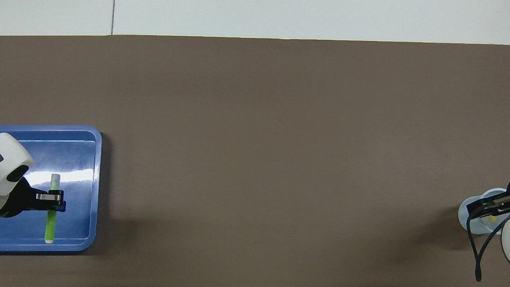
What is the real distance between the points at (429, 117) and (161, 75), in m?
0.624
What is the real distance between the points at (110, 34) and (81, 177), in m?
0.342
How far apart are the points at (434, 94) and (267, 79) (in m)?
0.389
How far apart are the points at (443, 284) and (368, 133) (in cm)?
36.7
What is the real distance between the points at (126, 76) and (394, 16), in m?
0.643
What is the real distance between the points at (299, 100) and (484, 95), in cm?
42.7
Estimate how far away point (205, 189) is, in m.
0.883
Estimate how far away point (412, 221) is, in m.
0.881
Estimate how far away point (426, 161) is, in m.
0.897
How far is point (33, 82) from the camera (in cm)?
91.5
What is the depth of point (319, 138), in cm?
89.8
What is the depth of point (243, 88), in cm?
92.2
